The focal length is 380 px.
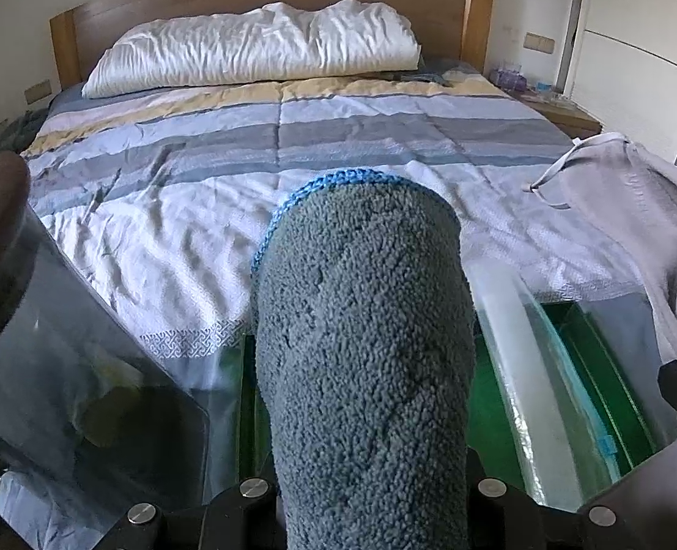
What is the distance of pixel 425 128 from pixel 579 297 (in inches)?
19.24

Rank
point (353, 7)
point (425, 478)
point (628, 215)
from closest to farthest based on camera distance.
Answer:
point (425, 478) → point (628, 215) → point (353, 7)

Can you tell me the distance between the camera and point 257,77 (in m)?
0.990

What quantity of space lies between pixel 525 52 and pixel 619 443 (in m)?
1.804

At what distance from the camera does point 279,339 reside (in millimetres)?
77

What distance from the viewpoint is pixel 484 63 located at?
1.369m

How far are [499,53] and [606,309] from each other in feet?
5.208

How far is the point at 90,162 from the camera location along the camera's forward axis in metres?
0.711

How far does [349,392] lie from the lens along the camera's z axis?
6.5 cm

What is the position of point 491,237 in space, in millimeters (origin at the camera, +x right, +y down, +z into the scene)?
(178, -47, 419)

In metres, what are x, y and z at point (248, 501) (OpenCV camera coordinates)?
(-0.020, 0.047, 0.068)

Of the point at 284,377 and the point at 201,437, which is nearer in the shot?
the point at 284,377

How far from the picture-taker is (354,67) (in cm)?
97.9

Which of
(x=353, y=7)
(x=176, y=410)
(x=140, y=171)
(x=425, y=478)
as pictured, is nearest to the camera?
(x=425, y=478)

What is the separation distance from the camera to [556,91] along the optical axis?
1.488 m

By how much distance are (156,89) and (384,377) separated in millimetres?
1257

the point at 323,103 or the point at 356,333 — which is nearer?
the point at 356,333

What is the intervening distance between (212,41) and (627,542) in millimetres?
1234

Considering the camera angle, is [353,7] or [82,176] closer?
[82,176]

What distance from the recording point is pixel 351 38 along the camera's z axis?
93.4 cm

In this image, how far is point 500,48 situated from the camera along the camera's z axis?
4.584 feet

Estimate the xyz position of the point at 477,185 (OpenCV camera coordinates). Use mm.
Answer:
(203, -138, 525)

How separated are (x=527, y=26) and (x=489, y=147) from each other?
1285 mm
